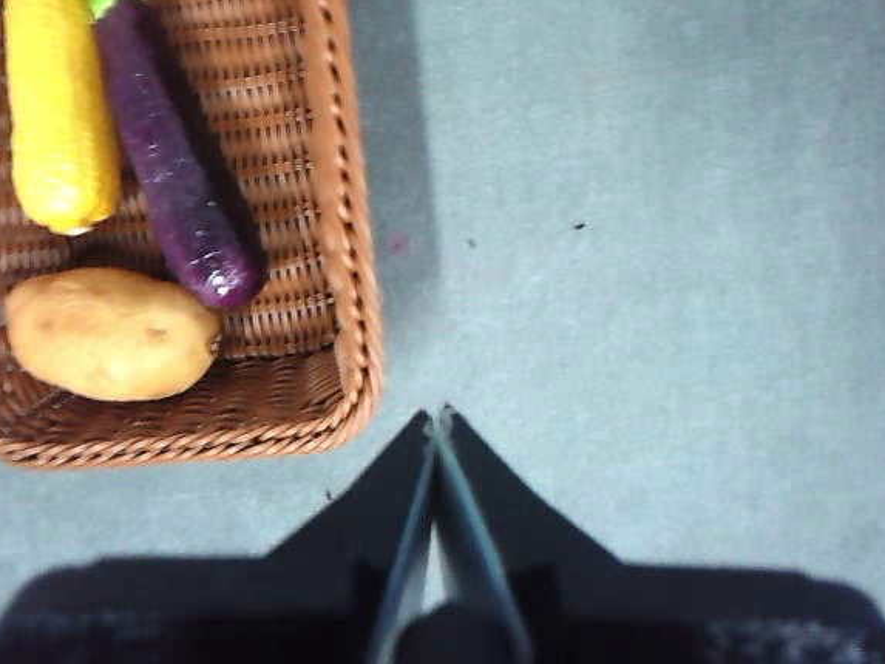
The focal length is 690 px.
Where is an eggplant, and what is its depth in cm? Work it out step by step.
Pixel: (170, 153)
Edge pixels: (122, 145), (201, 112)
Apparent size = √((201 - 122)² + (145 - 112)²) = 86 px
Actual size ≈ 3.6 cm
Distance from the camera = focal length · actual size / apparent size = 690 · 3.6 / 86 = 28.9 cm
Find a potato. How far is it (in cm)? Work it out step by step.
Pixel: (111, 332)
Edge pixels: (111, 267), (111, 400)
Apparent size = 400 - 267 = 133 px
Actual size ≈ 6.0 cm
Distance from the camera = focal length · actual size / apparent size = 690 · 6.0 / 133 = 31.1 cm
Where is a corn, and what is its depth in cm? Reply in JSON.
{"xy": [56, 85], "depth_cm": 29.9}
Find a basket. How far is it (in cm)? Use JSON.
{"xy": [281, 155], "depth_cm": 34.3}
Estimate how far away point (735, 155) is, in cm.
32.9
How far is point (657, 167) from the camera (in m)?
0.333
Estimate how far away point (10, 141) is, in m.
0.326
